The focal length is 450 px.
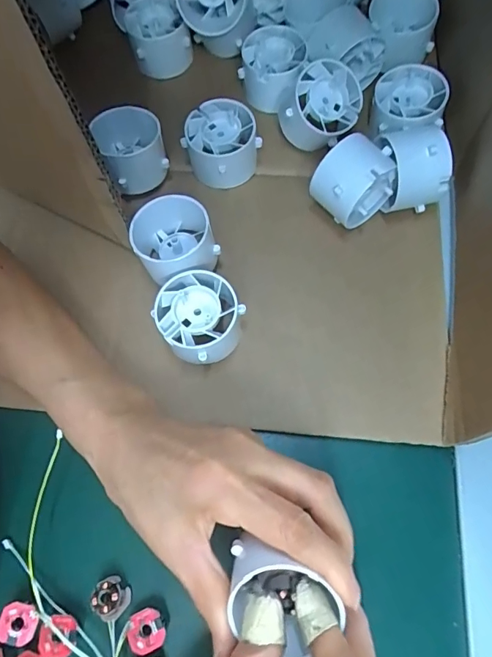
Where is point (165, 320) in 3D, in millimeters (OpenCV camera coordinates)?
(-47, -5, 258)

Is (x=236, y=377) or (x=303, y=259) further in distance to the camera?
(x=303, y=259)

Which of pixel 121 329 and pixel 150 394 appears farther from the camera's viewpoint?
pixel 121 329

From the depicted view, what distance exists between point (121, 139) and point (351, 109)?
0.164 meters

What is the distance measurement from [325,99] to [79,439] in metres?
0.262

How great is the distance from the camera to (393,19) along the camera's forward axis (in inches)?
13.54

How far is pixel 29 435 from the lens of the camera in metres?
0.284

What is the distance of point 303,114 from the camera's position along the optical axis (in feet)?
0.971

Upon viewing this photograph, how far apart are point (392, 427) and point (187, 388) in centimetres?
12.6

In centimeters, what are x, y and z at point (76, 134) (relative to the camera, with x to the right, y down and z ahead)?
(-7.7, -8.8, 20.3)

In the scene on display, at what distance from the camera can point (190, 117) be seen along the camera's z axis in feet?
0.977

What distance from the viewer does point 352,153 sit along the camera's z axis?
10.97 inches

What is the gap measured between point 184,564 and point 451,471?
0.161m

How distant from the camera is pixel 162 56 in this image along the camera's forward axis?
1.126 ft

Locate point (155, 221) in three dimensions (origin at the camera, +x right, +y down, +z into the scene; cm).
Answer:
(-5.9, -6.9, 29.2)

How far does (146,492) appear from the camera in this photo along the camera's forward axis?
0.668ft

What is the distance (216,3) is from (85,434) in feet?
1.022

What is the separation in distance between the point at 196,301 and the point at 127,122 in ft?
0.484

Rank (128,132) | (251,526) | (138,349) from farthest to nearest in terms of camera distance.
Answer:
1. (128,132)
2. (138,349)
3. (251,526)

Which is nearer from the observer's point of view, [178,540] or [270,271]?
[178,540]

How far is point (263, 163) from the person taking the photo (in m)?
0.335

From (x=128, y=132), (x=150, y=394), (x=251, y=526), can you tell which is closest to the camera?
(x=251, y=526)

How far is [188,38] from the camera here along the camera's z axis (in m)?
0.339
